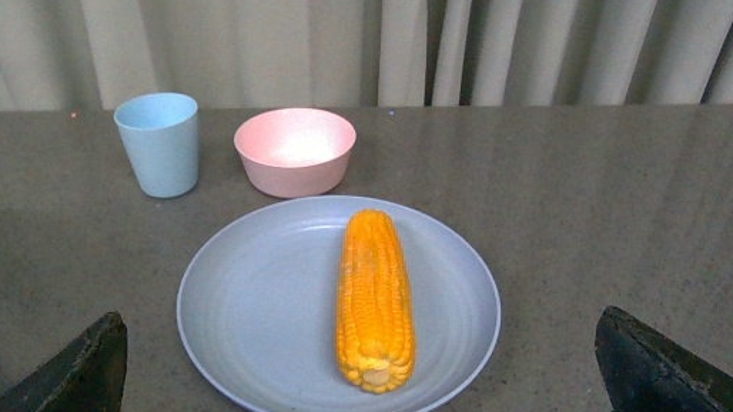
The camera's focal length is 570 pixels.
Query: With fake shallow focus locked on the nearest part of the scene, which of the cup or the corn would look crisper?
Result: The corn.
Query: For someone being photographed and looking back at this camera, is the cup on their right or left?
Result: Right.
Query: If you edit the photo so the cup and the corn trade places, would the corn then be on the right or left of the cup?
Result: Left.
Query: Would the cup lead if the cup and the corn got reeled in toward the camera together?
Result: No.
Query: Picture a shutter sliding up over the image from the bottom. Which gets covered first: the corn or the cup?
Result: The corn.
